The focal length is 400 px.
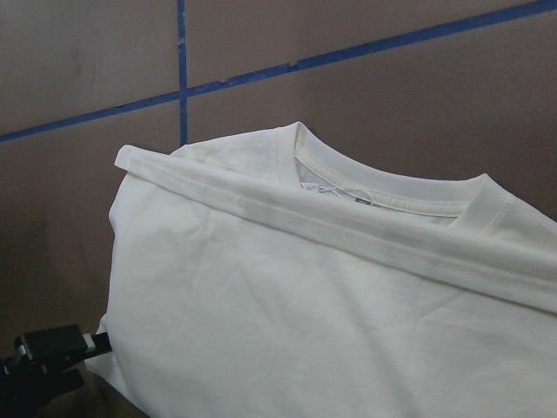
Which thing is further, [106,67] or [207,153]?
[106,67]

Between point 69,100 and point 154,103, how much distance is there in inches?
5.87

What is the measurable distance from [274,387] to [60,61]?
1.616 feet

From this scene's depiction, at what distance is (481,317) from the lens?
30.1cm

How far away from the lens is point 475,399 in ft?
0.975

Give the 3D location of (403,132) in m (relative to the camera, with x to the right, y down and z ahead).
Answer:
(0.103, -0.063, 0.336)

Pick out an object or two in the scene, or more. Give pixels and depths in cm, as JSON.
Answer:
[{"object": "ribbed collar", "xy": [382, 197], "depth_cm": 33.9}]

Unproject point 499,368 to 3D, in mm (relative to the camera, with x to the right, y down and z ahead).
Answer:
(161, 117, 292)

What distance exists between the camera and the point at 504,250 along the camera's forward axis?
296 millimetres

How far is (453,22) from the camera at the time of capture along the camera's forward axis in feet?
1.065

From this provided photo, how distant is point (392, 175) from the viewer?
33.6 centimetres

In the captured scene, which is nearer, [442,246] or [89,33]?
[442,246]

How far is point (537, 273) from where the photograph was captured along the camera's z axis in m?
0.287

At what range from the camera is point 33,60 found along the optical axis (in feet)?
1.857

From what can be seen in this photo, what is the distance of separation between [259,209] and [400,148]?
0.139 meters

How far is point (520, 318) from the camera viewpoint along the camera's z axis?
0.290 metres

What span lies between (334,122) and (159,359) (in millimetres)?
293

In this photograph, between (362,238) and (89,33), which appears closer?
(362,238)
